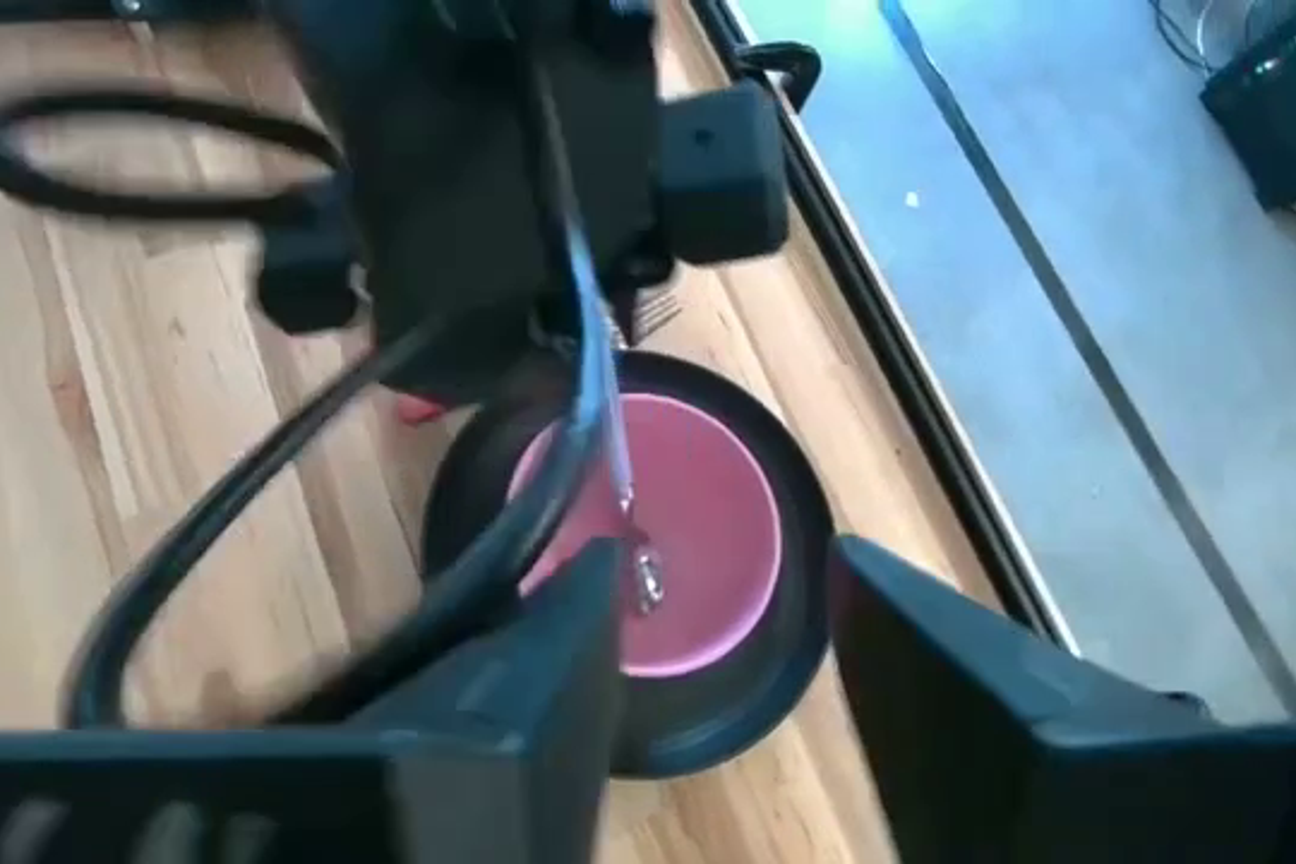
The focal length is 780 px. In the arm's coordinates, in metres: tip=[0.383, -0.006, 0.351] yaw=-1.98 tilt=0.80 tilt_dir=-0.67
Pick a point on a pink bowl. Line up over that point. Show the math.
Pink bowl: at (709, 519)
Going straight down, the gripper lands at: (510, 715)
Gap right in the picture ≈ 0.106 m
Gap up in the picture ≈ 0.110 m
Picture right, in the arm's axes = (cos(yaw), sin(yaw)) = (cos(-1.98), sin(-1.98)) = (-0.398, -0.917)
Picture up, in the arm's axes = (-sin(yaw), cos(yaw)) = (0.917, -0.398)
Move = gap right × picture right + gap up × picture up = 0.106 × (-0.398, -0.917) + 0.110 × (0.917, -0.398) = (0.059, -0.141) m
New position = tip + move = (0.383, -0.006) + (0.059, -0.141) = (0.442, -0.147) m
Length of the move = √(0.059² + (-0.141)²) = 0.153 m
Lined up to begin with (within 0.02 m)? 0.153 ≥ 0.02, so no
